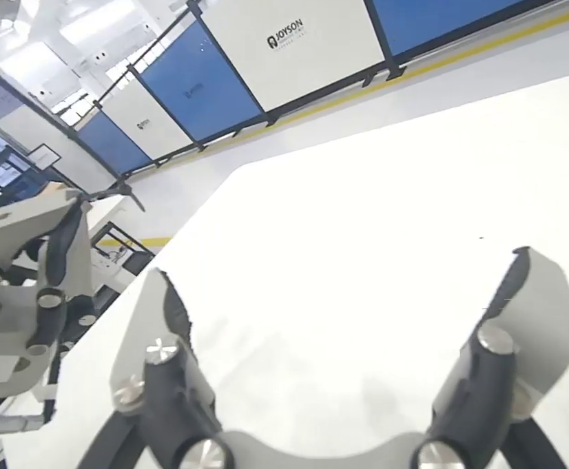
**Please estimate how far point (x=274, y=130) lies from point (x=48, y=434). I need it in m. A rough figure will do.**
Approx. 2.9 m.

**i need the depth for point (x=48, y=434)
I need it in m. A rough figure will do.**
Approx. 0.4 m.

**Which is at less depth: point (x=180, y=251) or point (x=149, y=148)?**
Point (x=180, y=251).

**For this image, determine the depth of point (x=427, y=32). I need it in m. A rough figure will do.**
Approx. 2.1 m.

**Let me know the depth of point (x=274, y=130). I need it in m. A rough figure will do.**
Approx. 3.0 m.

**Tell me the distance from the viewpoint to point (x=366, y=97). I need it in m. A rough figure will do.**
Approx. 2.3 m.

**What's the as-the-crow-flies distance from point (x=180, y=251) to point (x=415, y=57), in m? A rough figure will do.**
Approx. 2.4 m.

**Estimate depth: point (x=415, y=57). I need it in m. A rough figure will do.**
Approx. 2.2 m.

